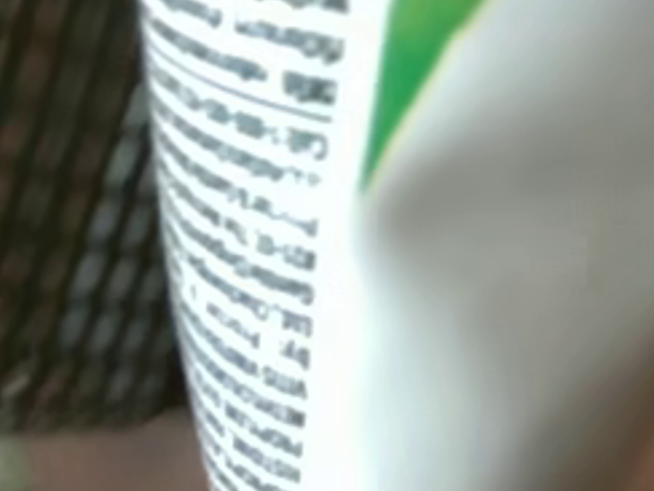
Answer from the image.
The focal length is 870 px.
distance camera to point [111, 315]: 564 millimeters
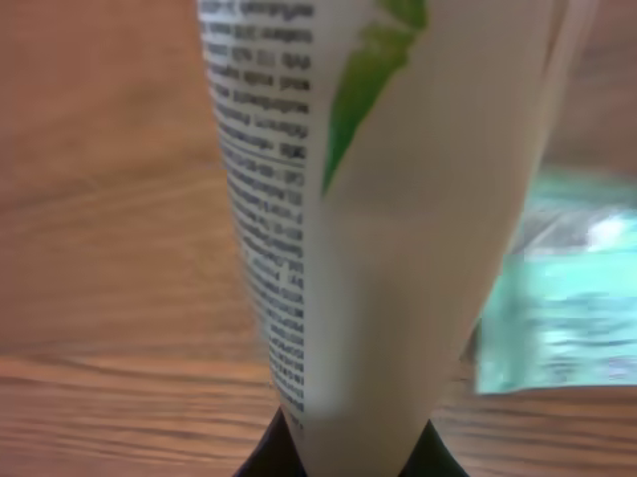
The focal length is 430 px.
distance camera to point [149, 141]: 182 millimeters
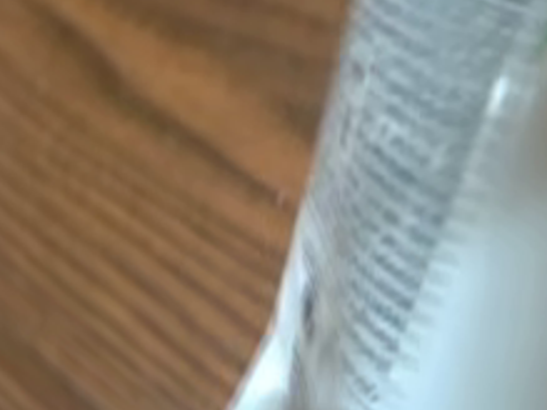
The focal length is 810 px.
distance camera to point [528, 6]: 103 millimeters
